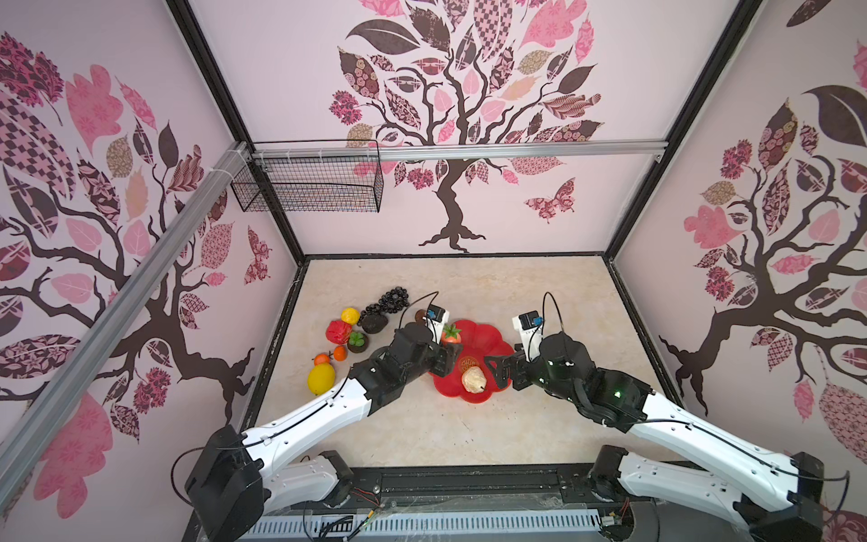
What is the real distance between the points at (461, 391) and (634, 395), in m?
0.467
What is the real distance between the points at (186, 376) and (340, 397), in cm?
45.6
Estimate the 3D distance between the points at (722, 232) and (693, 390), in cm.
42.5
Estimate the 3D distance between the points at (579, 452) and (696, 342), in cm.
42.1
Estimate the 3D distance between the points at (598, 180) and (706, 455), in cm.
86.8
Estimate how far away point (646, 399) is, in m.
0.495
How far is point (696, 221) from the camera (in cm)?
86.5
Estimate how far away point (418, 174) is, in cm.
103.0
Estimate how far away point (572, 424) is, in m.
0.843
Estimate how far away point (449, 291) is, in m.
1.129
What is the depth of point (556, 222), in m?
1.193
